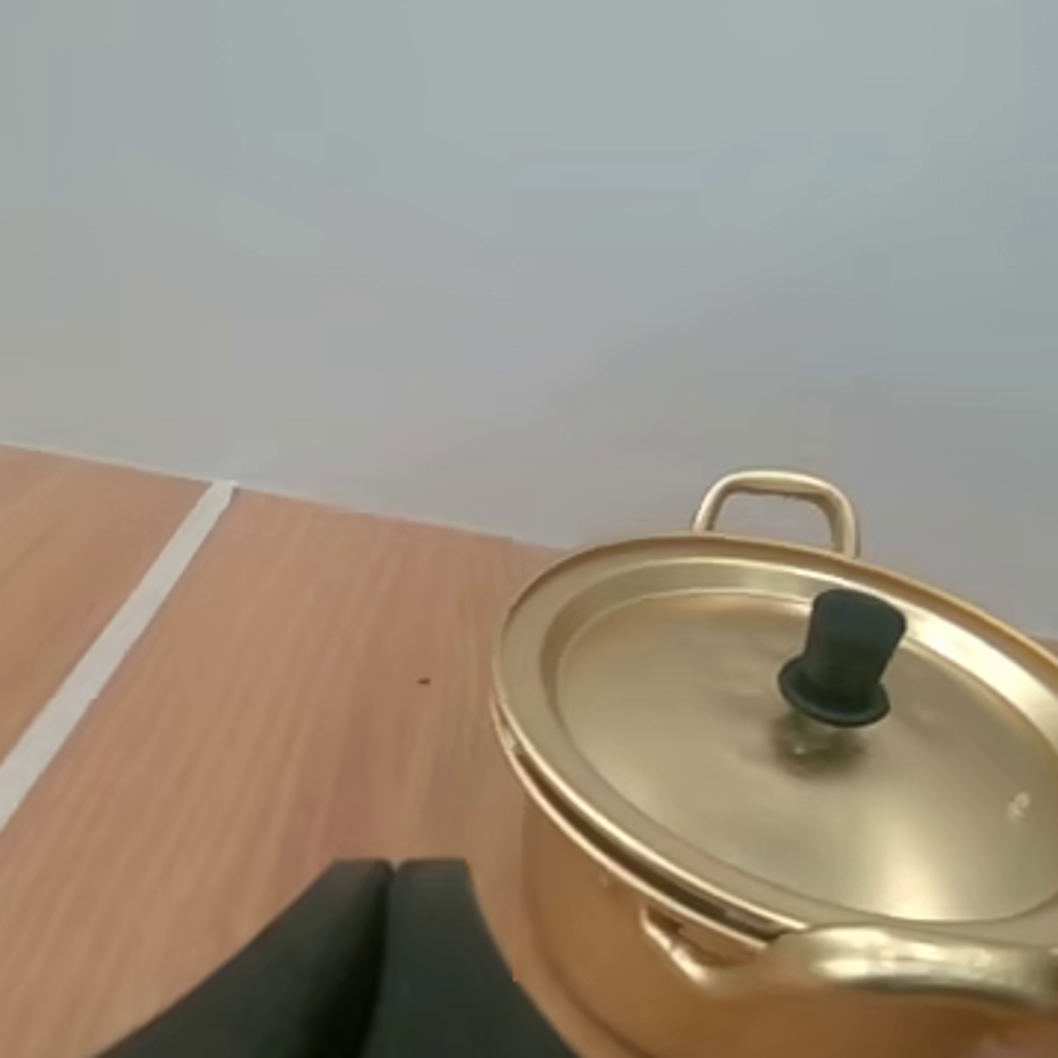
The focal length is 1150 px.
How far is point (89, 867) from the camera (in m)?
0.300
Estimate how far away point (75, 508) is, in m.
0.459
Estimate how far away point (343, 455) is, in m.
0.484
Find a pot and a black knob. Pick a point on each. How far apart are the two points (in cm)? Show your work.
Pot: at (808, 829), depth ~ 24.7 cm
Black knob: at (844, 661), depth ~ 27.3 cm
Gap across the image ~ 3.9 cm
Depth gap = 27.3 - 24.7 = 2.6 cm
Distance = sqrt(gap across the image**2 + depth gap**2) = sqrt(3.9**2 + 2.6**2) = 4.7 cm
